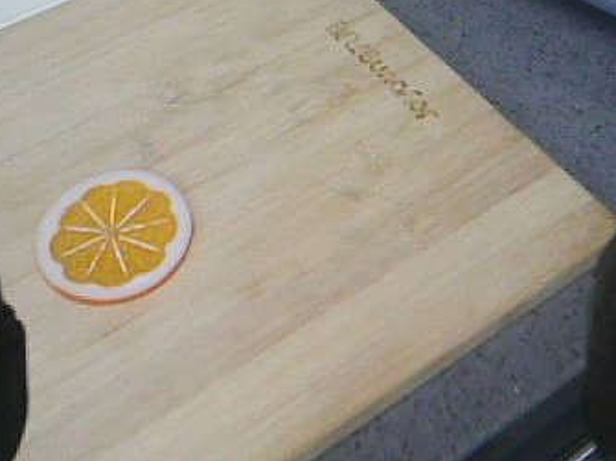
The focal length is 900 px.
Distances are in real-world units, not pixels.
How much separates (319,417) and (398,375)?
3.0 cm

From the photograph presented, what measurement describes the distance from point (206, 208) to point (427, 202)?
85 mm

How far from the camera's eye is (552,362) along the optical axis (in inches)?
12.63

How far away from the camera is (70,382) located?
1.024 ft

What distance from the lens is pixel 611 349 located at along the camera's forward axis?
0.338 feet

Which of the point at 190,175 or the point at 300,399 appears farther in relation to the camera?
the point at 190,175

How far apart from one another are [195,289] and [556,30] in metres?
0.205

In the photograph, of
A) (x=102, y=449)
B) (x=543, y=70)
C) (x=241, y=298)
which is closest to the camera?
(x=102, y=449)

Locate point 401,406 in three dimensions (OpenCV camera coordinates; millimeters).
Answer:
(32, 60, 314)

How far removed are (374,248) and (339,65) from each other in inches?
3.73

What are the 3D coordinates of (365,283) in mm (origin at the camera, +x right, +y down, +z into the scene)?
(21, 19, 328)

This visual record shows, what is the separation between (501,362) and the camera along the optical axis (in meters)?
0.321

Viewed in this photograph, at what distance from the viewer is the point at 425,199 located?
0.346 meters

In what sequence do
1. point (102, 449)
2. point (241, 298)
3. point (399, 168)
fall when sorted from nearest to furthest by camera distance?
point (102, 449)
point (241, 298)
point (399, 168)

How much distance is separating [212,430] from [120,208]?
0.095 meters

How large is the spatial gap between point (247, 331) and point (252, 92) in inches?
4.42

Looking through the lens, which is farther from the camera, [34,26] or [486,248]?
[34,26]

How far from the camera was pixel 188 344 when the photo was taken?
31.8 centimetres

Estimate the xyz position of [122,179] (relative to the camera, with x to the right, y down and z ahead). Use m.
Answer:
(-0.073, -0.020, 0.354)

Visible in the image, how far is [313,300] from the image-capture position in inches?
12.82

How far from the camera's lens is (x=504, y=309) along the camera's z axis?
0.319 metres

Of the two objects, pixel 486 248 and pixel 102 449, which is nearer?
pixel 102 449

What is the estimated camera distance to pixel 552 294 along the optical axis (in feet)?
1.088
